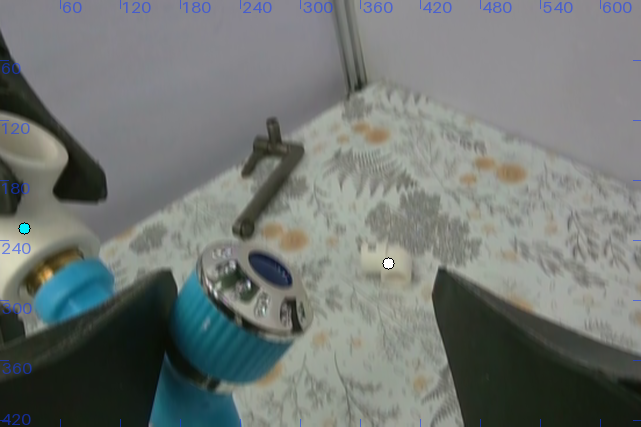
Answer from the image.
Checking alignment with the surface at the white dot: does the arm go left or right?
I'd say right.
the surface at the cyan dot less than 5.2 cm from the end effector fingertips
no
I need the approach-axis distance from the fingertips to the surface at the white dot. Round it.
Close to 21 cm.
